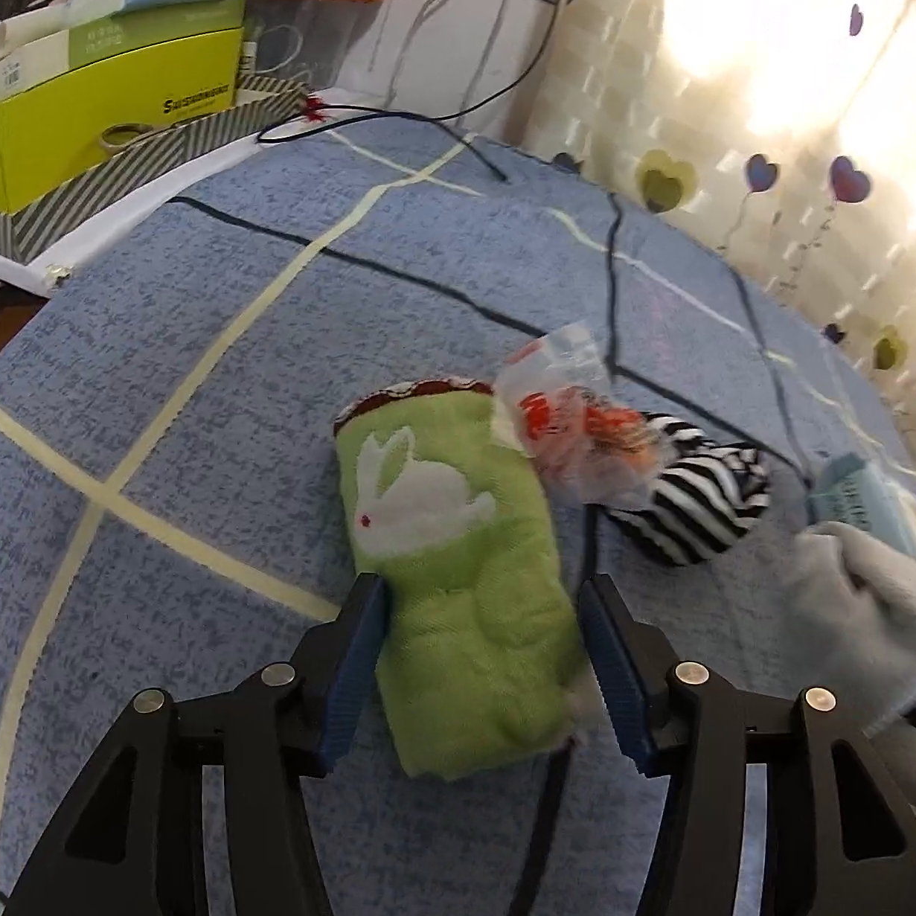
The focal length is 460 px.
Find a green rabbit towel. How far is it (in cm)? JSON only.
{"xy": [481, 670], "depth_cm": 10.2}
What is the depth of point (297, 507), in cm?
13.6
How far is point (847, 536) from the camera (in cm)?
9.7
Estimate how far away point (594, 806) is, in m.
0.113
